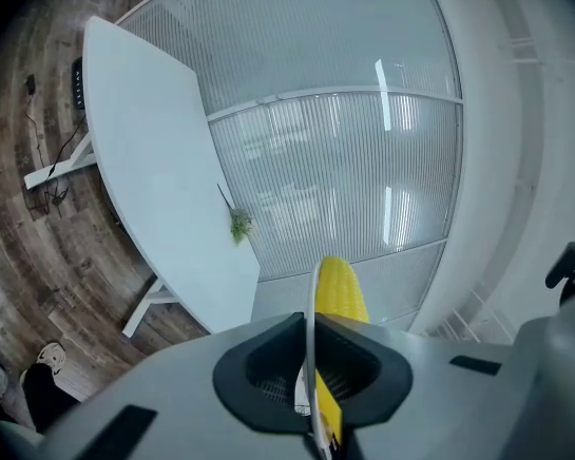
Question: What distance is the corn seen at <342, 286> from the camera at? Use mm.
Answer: I'd say 119 mm.

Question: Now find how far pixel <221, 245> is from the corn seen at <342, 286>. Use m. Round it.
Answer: That's roughly 0.63 m.

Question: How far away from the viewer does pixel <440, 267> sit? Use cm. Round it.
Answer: Looks like 114 cm.

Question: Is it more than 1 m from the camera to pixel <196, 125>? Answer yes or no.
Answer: No.

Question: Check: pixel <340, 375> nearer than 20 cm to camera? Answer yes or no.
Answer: Yes.

